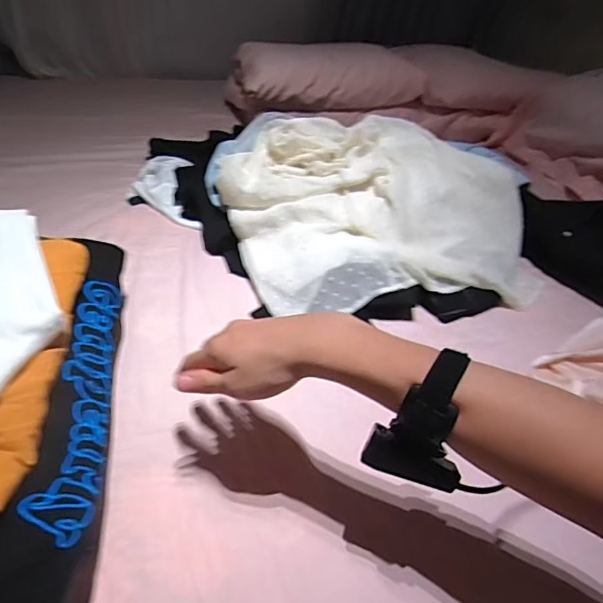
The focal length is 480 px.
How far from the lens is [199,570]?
1.286 feet

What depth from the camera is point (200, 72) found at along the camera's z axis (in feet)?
5.83

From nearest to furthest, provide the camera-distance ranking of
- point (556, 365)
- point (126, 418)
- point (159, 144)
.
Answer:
point (126, 418) < point (556, 365) < point (159, 144)

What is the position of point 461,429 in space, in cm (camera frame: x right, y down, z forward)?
(10.5, 8.4, 31.4)

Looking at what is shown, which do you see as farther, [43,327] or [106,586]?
[43,327]

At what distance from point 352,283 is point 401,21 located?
1.66m

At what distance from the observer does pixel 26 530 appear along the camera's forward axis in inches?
12.60

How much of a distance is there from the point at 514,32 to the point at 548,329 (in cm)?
140.1

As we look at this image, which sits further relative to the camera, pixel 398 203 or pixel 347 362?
pixel 398 203

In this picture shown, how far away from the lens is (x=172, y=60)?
1734 mm

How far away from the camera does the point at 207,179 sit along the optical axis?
82.5cm

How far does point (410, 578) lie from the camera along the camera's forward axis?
399 millimetres

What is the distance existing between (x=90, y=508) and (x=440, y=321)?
0.51 m

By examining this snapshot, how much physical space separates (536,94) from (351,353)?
1.22m

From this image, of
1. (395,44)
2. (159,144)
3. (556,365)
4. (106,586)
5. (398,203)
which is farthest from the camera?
(395,44)

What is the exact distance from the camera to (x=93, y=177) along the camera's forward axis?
1023 millimetres

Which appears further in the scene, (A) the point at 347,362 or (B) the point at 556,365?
(B) the point at 556,365

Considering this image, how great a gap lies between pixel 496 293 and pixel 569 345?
0.12 meters

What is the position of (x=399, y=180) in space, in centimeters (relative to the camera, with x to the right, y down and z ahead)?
(15.9, -19.7, 77.5)

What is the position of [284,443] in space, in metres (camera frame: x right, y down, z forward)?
(-0.018, 0.150, 0.503)

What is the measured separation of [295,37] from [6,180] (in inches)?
53.21

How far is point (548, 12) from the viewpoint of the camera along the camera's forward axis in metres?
1.49

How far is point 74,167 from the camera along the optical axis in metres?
1.06
